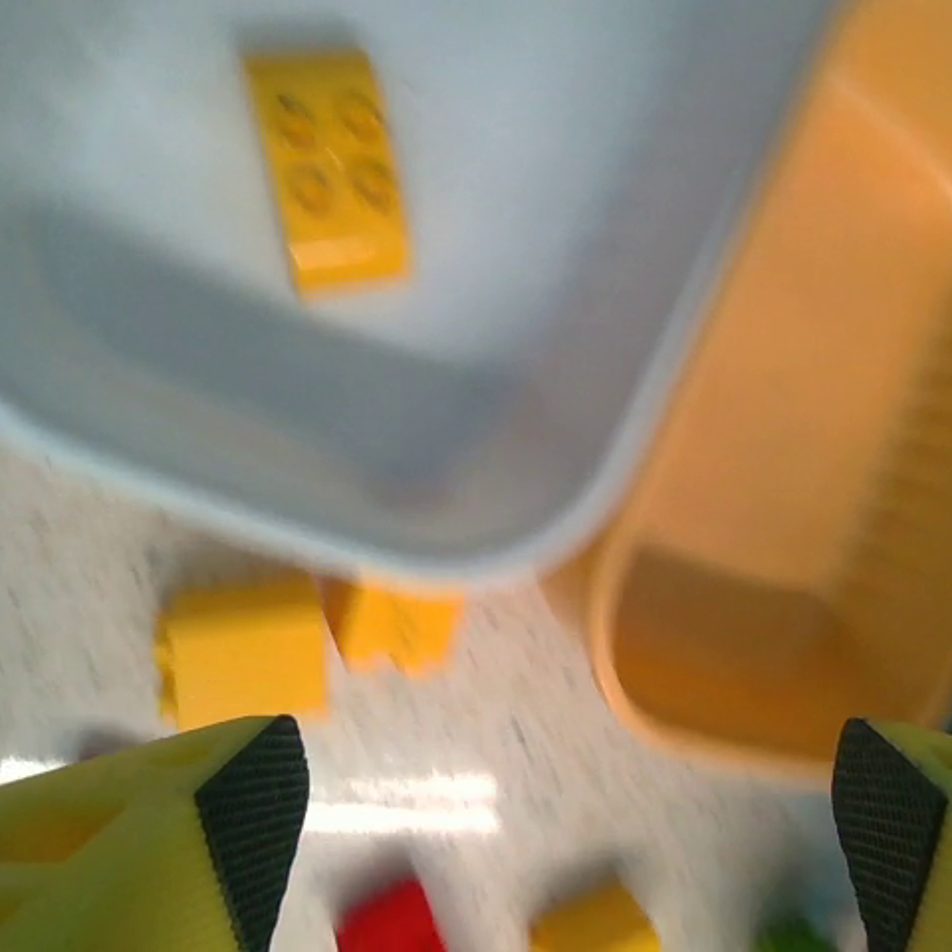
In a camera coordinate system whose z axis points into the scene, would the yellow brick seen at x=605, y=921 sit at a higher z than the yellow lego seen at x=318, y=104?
Yes.
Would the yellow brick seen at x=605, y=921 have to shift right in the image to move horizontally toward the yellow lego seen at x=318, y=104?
No.
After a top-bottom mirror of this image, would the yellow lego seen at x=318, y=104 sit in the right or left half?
Left.
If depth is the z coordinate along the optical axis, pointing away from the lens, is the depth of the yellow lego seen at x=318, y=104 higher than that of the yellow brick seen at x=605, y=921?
No.
